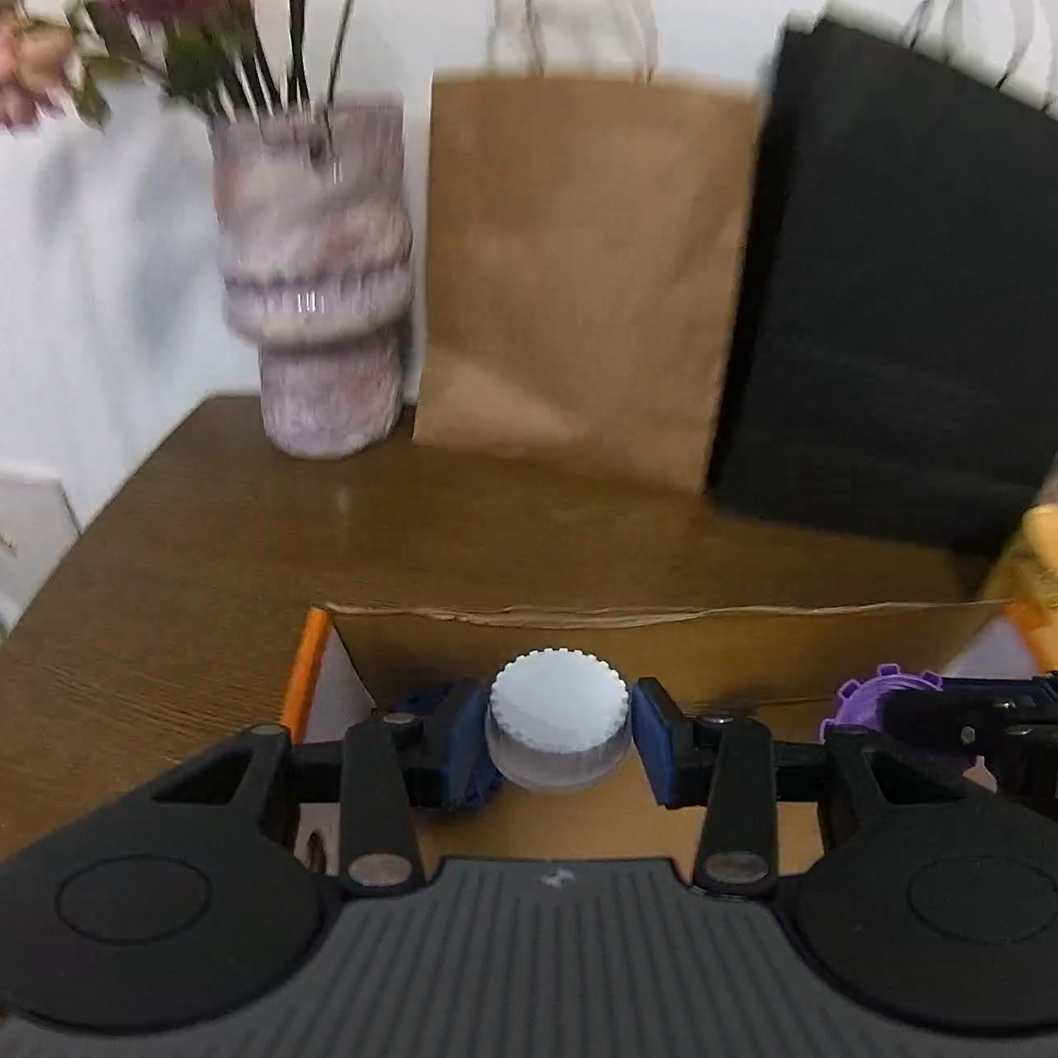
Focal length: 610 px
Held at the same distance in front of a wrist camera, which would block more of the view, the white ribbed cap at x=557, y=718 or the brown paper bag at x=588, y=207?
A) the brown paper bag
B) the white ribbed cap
A

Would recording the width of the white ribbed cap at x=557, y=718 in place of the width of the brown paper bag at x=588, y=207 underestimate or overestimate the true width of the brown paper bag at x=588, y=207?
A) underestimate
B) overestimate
A

